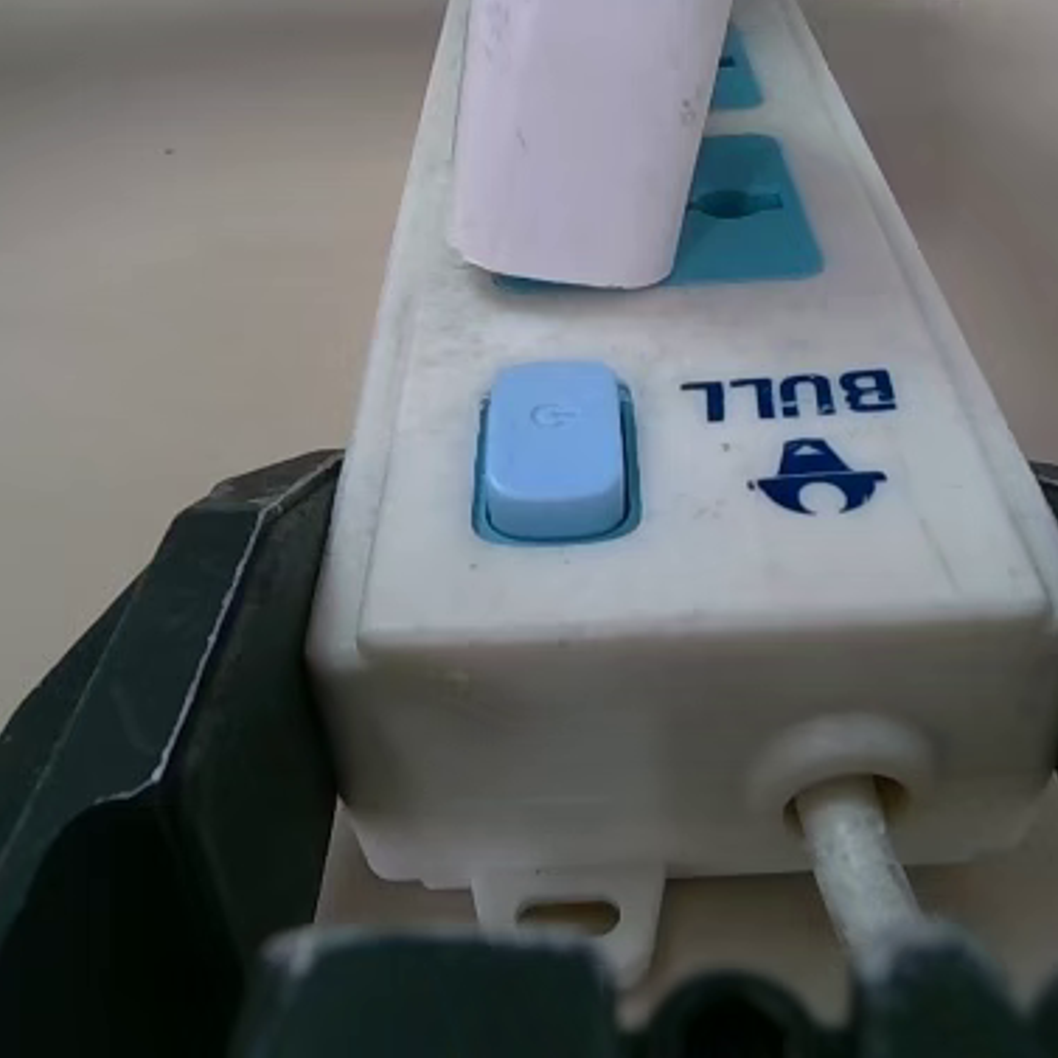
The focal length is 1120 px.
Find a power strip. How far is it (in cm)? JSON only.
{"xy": [582, 705], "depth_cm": 7.9}
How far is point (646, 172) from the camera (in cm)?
9.8
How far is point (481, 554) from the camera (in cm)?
8.1
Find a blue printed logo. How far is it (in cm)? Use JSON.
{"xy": [812, 461], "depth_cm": 8.8}
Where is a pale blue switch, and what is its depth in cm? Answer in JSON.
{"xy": [557, 456], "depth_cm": 8.5}
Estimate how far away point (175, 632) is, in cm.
6.7
